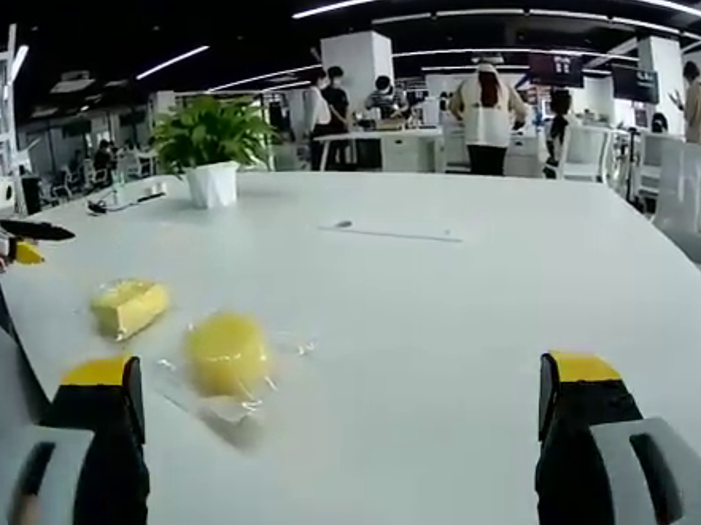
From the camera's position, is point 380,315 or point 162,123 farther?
point 162,123

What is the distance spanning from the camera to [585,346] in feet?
0.883

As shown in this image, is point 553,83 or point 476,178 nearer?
point 476,178

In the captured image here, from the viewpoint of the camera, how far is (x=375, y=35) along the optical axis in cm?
460.1

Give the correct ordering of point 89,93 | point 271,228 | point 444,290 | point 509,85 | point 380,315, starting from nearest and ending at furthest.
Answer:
point 380,315 → point 444,290 → point 271,228 → point 509,85 → point 89,93

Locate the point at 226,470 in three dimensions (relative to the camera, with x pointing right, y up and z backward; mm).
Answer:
(-86, -154, -197)

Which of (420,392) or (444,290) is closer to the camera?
(420,392)

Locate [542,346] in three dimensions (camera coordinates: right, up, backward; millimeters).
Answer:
(189, -89, -286)

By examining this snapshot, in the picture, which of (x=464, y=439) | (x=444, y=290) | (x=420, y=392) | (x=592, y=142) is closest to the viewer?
(x=464, y=439)

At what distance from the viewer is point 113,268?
534 mm

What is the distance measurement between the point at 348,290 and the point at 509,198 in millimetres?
552

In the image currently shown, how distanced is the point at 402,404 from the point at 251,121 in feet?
2.766

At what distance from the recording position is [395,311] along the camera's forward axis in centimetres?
38.1

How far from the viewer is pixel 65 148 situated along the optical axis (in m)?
3.986

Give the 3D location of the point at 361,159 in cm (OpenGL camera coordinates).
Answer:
(13.9, 124.1, -393.6)

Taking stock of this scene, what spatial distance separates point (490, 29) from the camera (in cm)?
453.9

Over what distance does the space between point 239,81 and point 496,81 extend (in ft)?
15.879

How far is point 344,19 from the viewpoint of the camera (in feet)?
13.656

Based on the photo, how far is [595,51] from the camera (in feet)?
13.634

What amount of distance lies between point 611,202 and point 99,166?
6677mm

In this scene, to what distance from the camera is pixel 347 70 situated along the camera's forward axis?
495.5 cm

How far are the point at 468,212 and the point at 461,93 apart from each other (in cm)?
218.7

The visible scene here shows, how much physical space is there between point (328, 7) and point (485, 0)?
228.2cm
